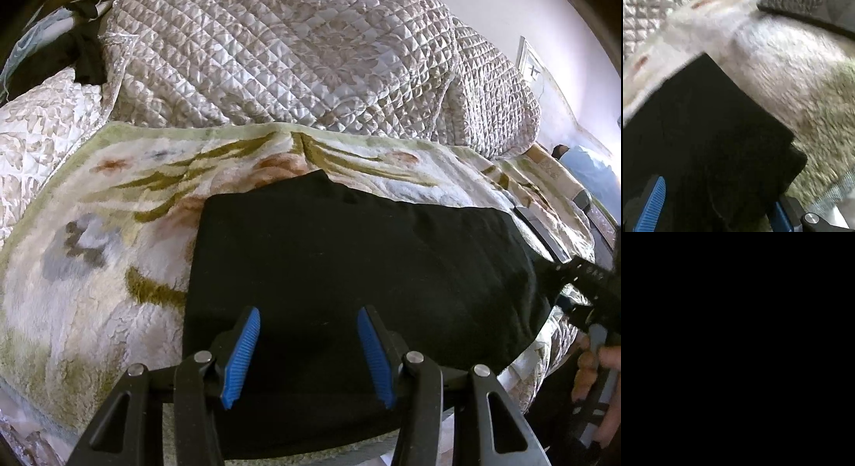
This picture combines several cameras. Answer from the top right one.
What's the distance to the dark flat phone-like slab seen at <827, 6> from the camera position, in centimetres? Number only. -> 16.1
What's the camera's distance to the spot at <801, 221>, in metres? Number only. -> 0.074
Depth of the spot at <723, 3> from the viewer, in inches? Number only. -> 11.9
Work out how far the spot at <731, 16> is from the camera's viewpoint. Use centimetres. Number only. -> 25.3
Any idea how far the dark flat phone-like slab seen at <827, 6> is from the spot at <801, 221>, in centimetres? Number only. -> 18.2
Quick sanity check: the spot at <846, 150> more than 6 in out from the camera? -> No
